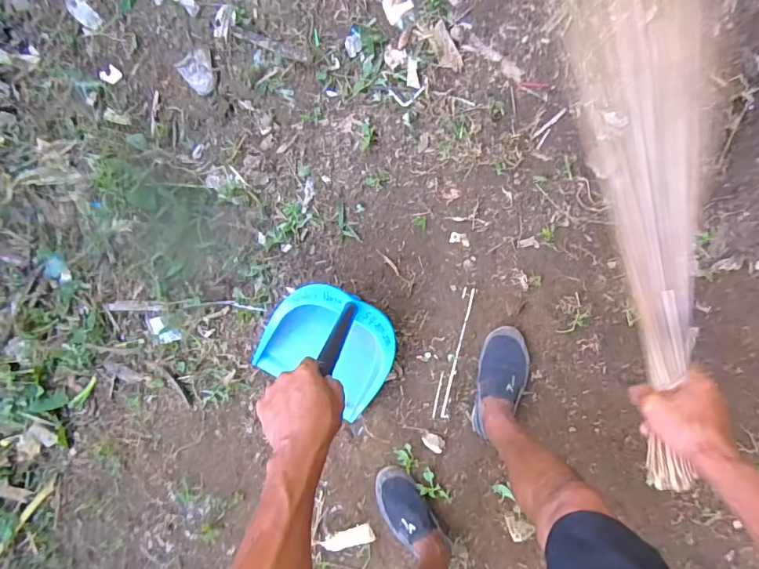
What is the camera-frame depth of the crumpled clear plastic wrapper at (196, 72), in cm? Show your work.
Opposite edges: (185, 56), (215, 89)
Physical size across the view ≈ 10.0 cm
Apparent size = sqrt((215 - 185)^2 + (89 - 56)^2) = 45 px
Focal length ≈ 460 px
Distance from the camera = focal length * physical size / apparent size = 460 * 10.0 / 45 = 102.2 cm
